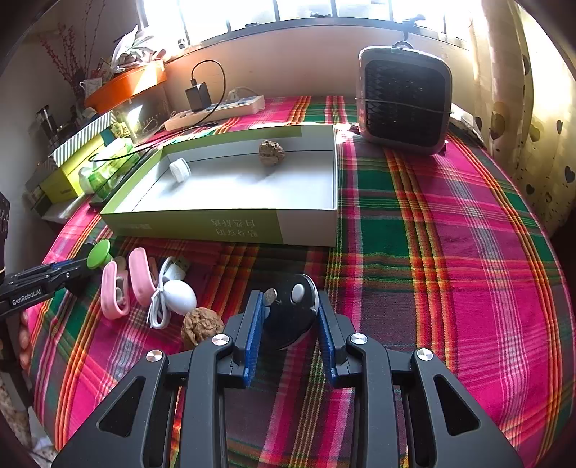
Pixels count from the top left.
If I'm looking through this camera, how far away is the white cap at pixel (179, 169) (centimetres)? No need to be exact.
Around 23 cm.
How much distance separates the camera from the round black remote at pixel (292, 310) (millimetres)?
Around 104 mm.
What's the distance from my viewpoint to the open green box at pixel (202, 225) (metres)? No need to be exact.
Around 0.16 m.
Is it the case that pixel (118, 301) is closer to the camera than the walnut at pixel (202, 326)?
No.
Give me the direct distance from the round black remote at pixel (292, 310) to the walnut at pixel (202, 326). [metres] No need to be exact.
Around 0.05 m.
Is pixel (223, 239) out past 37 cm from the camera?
No.
